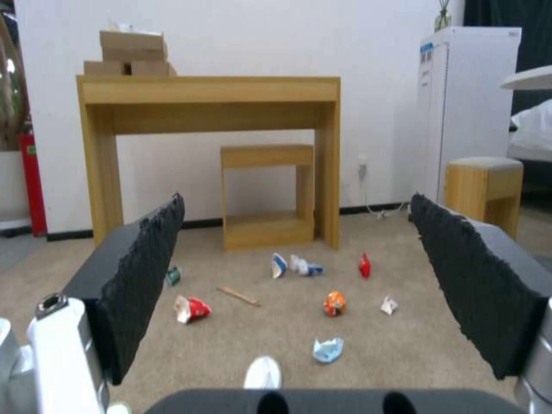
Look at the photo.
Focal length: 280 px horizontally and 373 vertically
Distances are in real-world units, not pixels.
Going straight from the spot at (31, 202) to the spot at (452, 47) covers 3.04 m.
The camera is separated from the spot at (31, 202) by 2.01 m.
Between the spot at (123, 132) and the spot at (95, 233), the distance is 0.54 m.
In the comparison between the spot at (452, 47) and the spot at (95, 233), the closer to the camera is the spot at (95, 233).
